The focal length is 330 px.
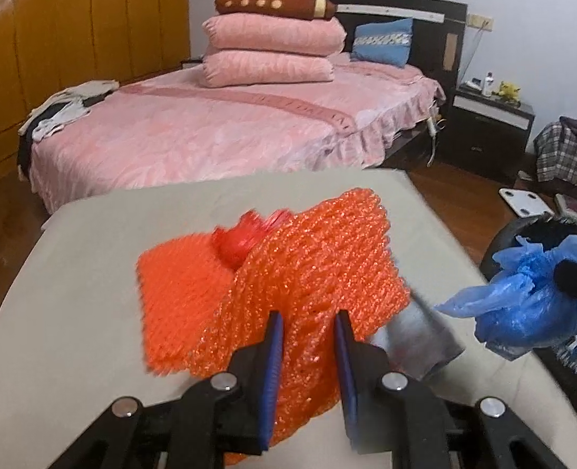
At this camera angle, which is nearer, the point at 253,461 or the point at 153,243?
the point at 253,461

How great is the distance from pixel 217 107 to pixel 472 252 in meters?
1.095

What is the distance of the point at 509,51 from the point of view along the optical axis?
145.7cm

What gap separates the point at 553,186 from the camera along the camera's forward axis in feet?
4.792

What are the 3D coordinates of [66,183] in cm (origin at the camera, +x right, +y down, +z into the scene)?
(-69.1, -16.1, 82.5)

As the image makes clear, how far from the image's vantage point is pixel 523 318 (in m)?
0.141

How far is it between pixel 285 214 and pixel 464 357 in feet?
0.746

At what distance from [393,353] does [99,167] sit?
0.761m

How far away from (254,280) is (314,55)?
1.486m

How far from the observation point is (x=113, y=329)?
265 mm

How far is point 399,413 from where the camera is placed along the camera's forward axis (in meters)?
0.063

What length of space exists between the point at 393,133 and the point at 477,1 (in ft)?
4.342

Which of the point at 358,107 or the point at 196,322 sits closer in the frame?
the point at 196,322

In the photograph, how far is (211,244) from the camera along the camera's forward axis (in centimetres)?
32.3

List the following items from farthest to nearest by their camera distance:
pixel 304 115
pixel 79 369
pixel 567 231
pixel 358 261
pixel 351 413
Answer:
pixel 304 115, pixel 567 231, pixel 79 369, pixel 358 261, pixel 351 413

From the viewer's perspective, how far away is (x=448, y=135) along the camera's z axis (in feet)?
5.563

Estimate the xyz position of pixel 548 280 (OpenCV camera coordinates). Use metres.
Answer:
(0.146, 0.025, 0.138)

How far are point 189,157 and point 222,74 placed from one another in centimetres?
81.0

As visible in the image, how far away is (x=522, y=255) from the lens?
152 millimetres

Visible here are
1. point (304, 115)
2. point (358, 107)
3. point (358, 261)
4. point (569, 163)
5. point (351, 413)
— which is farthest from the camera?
point (569, 163)

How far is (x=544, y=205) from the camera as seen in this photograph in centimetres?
139.7

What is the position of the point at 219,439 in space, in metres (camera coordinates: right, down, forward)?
(-0.015, 0.044, 0.059)

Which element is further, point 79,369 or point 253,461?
point 79,369
